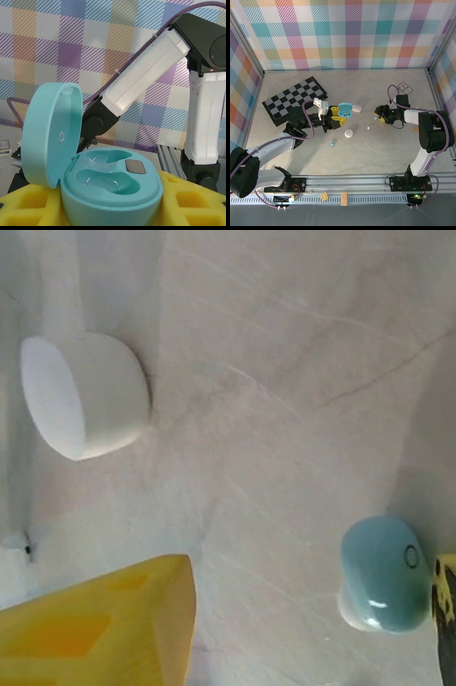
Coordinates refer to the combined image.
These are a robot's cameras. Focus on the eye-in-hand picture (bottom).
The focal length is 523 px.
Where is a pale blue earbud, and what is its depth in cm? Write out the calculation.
Pixel: (383, 572)
Endpoints: (384, 630), (388, 515)
Span in the image = √((388 − 384)² + (630 − 515)²) = 115 px
Actual span ≈ 2.1 cm
Distance from the camera = focal length × actual span ÷ span in the image = 523 × 2.1 ÷ 115 = 9.6 cm
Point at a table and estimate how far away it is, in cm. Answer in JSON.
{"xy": [416, 265], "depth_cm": 8.8}
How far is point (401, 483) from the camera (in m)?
0.101
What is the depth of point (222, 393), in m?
0.141
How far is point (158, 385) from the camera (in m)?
0.167
